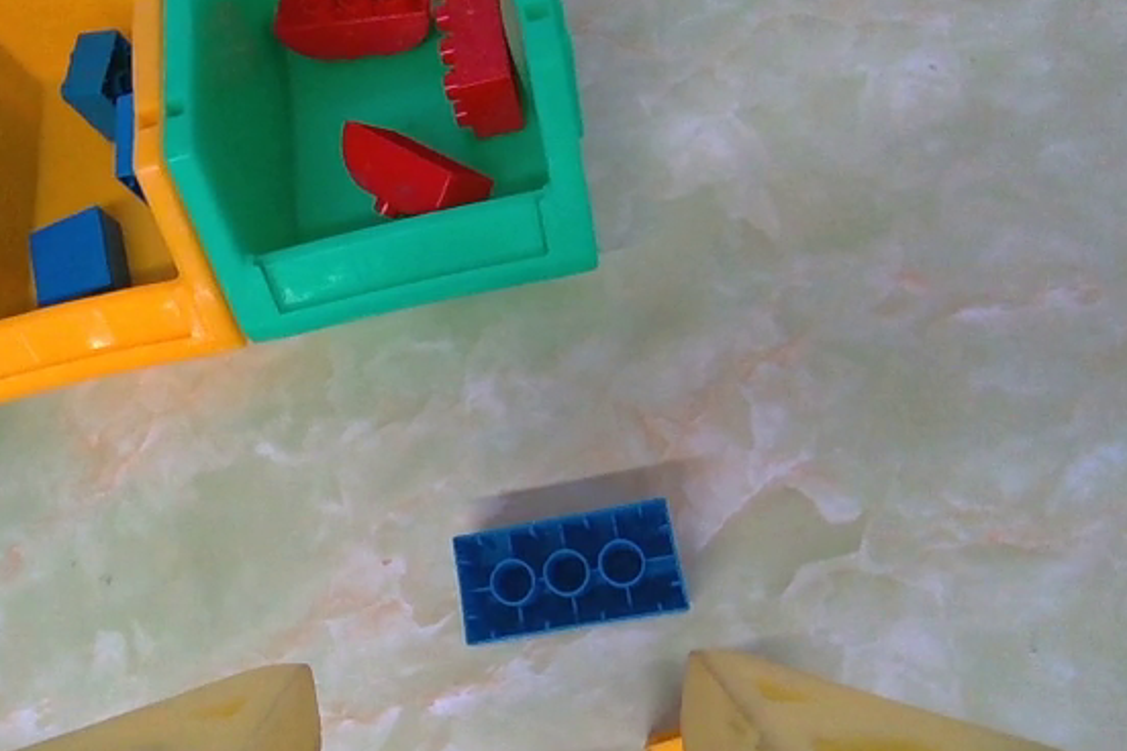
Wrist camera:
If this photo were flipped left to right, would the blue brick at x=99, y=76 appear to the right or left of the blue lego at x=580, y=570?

Right.

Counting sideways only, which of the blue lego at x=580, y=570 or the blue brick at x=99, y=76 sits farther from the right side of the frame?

The blue brick.

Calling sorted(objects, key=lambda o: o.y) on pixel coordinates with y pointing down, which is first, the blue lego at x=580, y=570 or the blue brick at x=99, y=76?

The blue brick.

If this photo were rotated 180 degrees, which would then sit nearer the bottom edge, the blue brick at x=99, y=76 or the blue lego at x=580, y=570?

The blue brick.

